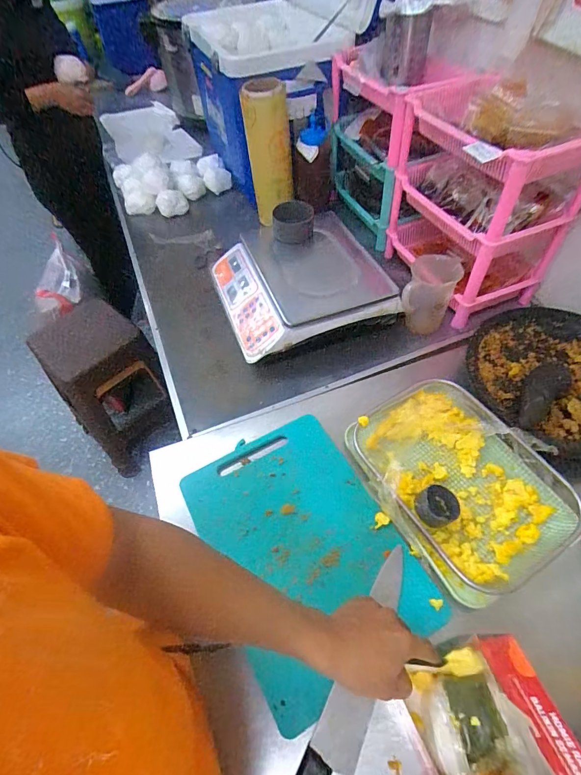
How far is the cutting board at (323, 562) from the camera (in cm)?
55.1
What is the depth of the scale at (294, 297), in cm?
83.2
